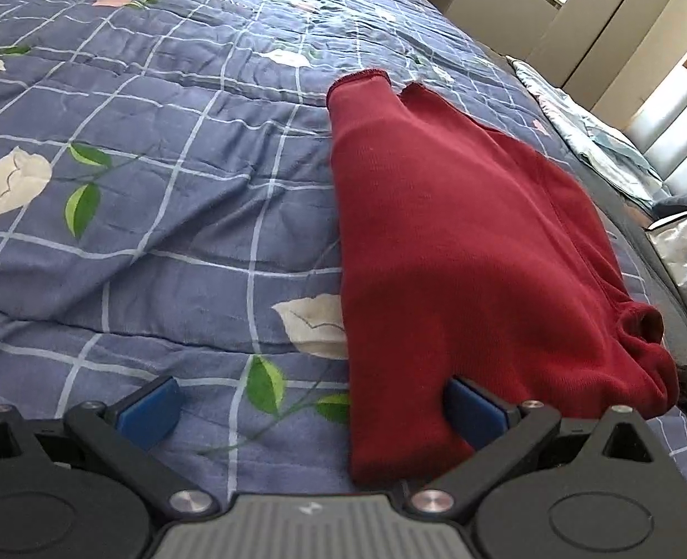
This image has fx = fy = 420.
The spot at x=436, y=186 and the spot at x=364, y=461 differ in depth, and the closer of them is the spot at x=364, y=461.
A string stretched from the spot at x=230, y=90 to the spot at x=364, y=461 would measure 27.8 centimetres.
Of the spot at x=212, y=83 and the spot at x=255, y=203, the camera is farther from the spot at x=212, y=83.
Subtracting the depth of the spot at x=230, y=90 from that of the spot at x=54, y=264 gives -14.4 centimetres.
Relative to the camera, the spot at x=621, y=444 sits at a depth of 7.8 centimetres.
